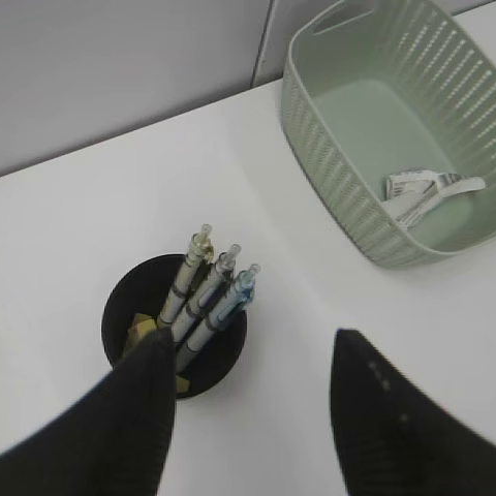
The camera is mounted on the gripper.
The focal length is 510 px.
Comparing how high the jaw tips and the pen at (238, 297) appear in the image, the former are lower.
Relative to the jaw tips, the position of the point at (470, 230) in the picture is higher.
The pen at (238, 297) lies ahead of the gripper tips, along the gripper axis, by 15.6cm.
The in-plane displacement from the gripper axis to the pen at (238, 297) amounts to 0.6cm left and 6.3cm down.
